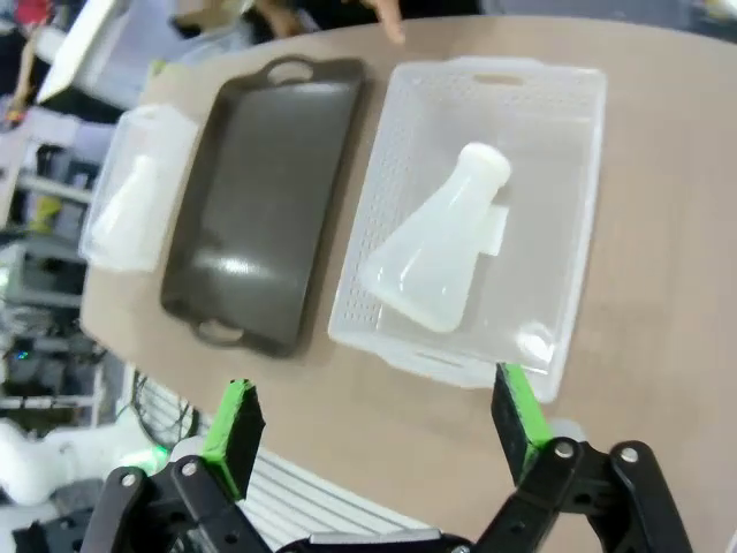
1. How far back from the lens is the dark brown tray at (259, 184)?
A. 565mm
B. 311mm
A
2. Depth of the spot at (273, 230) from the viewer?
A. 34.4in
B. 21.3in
B
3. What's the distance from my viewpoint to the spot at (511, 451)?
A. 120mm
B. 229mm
A
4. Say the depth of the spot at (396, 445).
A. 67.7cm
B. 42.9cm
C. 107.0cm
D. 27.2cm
B
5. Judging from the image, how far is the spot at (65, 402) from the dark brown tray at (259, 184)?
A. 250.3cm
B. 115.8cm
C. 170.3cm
A
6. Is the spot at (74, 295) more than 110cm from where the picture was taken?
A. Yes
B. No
A
